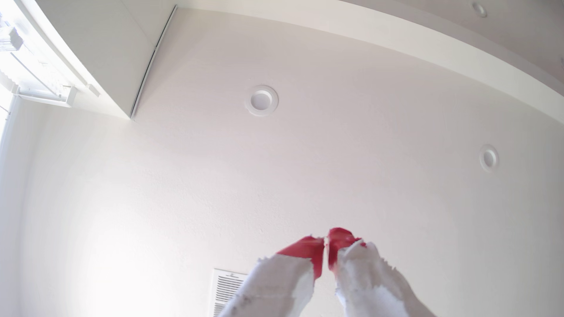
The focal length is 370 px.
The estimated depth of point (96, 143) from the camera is 2.06 meters.
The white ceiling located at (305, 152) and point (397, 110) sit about 0.62 meters from each other.
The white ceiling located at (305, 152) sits 2.03 meters from the camera.
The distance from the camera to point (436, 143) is 2.04 meters.
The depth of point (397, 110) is 2.08 meters.
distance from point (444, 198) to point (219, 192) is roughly 1.31 meters
